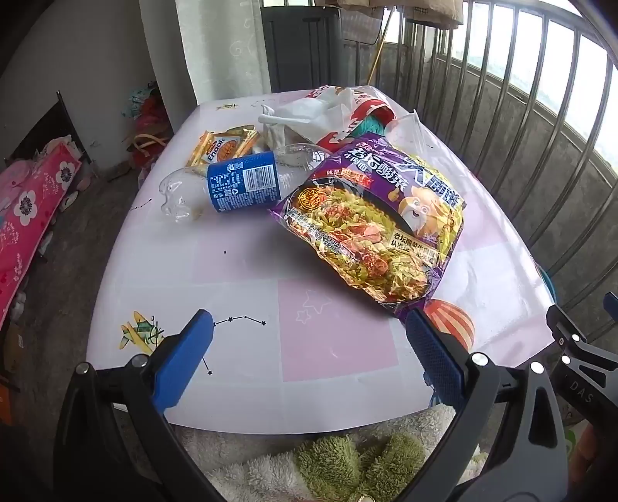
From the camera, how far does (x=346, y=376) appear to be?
168mm

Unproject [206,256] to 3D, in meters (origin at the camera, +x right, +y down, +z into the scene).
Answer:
(-0.115, 0.011, 0.246)

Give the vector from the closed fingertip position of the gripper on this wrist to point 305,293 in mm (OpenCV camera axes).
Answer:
(-4, 8, 86)

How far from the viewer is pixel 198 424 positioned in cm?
14.2

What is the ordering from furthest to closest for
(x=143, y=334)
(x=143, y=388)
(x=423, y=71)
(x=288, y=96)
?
1. (x=423, y=71)
2. (x=288, y=96)
3. (x=143, y=334)
4. (x=143, y=388)

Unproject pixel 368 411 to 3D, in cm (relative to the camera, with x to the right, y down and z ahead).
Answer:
(4.5, 12.8, 14.9)

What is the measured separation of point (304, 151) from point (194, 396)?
0.996 ft

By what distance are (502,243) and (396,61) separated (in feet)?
5.54

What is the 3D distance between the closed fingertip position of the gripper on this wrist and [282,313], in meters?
0.08

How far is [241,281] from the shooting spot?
0.23m

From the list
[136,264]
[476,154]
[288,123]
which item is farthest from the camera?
[476,154]

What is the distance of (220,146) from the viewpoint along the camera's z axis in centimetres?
34.1

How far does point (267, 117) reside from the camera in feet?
1.07

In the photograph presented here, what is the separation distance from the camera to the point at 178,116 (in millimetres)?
840

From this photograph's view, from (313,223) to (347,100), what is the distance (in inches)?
8.28

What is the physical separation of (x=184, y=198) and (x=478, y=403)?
0.36 metres

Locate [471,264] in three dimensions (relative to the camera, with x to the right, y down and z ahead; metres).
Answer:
(0.180, 0.020, 0.221)

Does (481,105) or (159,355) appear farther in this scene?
(481,105)

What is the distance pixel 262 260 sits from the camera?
0.24 m

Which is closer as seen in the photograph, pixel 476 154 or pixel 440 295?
pixel 440 295

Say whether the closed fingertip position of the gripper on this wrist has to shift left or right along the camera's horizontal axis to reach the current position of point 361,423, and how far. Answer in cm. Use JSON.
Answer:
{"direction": "right", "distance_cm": 4.0}

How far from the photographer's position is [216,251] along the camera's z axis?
25.0 cm

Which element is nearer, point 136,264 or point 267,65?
point 136,264

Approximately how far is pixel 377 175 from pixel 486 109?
3.400ft

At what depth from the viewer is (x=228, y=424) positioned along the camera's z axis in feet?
0.47

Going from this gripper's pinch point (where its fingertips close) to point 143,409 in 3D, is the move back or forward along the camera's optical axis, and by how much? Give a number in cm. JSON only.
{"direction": "back", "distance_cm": 8.9}

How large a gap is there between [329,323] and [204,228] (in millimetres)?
186
